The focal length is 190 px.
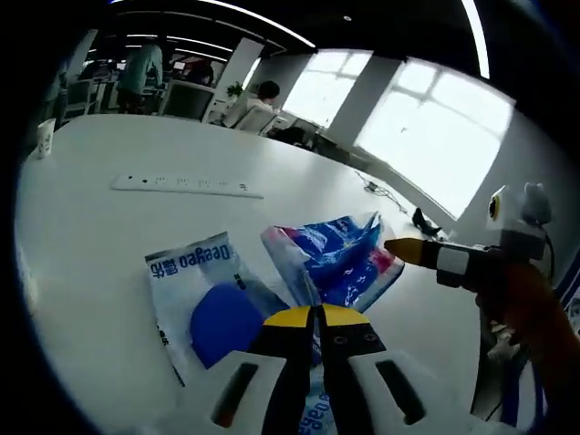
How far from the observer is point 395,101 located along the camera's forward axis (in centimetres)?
198.3

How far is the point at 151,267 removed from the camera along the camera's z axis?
0.145 meters

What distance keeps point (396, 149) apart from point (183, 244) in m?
2.474

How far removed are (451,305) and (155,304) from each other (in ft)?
1.927

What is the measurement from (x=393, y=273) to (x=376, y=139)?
256.8 cm

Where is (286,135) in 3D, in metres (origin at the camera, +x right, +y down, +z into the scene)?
(-0.059, -1.087, 2.406)

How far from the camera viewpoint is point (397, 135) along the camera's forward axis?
6.585ft

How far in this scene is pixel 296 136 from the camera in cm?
237.8

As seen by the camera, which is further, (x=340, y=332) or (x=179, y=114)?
(x=179, y=114)

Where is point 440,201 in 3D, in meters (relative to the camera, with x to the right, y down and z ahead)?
(1.586, -0.183, 1.603)

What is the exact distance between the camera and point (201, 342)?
0.114 meters

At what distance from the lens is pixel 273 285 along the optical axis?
0.698ft

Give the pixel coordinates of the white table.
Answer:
(81, 273)

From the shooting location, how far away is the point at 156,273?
144 millimetres

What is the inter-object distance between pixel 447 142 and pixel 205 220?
2.379 meters

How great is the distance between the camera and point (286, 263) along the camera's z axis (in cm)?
14.4

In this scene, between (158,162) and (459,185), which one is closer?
(158,162)

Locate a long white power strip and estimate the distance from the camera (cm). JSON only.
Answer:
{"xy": [186, 186], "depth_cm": 29.8}

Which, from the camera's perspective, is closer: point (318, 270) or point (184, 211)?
point (318, 270)

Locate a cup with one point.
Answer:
[45, 138]

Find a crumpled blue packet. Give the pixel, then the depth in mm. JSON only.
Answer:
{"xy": [336, 259], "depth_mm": 143}
